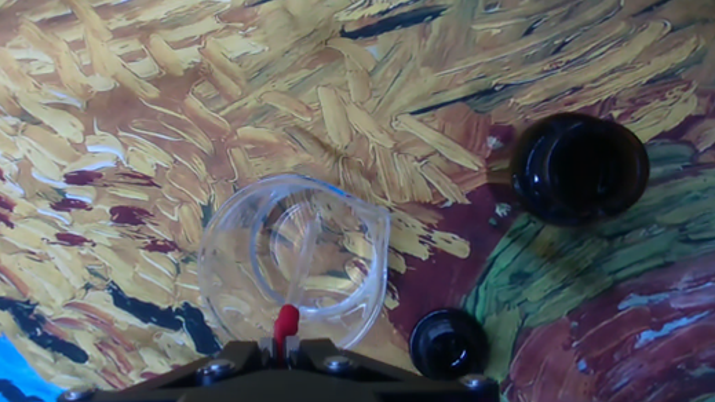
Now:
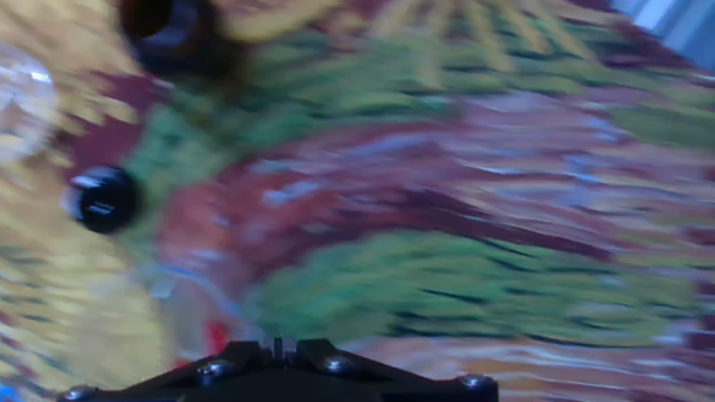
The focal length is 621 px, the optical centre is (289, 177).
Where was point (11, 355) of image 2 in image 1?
out of view
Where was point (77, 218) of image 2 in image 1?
[418, 365]
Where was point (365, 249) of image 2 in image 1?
out of view
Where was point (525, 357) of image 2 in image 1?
out of view
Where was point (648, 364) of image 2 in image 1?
out of view
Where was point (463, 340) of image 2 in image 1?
out of view
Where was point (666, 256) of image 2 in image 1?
out of view
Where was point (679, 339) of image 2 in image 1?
out of view
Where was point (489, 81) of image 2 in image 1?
out of view
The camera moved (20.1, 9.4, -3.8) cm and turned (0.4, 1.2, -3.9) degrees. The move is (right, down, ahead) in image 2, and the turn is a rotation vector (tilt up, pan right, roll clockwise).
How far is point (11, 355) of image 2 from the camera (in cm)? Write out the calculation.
Same point in image 1: out of view, so can't triangulate
Depth ≈ 42.1 cm
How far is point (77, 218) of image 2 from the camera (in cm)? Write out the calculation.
Same point in image 1: (418, 365)
Lens distortion: small
Without the rotation = (418, 365) rotated by (-0.4, -1.2, 3.9) degrees = (392, 377)
Parallax in x = 392 − 77 = 315 px
Pixels from centre = 392 − 289 = 103 px
Depth = (focal length × move right − pixels from centre × move ahead) / parallax = (621 × 20.1 − 103 × (-3.8)) / 315 = (12482.1 − (-391.4)) / 315 = 12873.5 / 315 = 40.9 cm
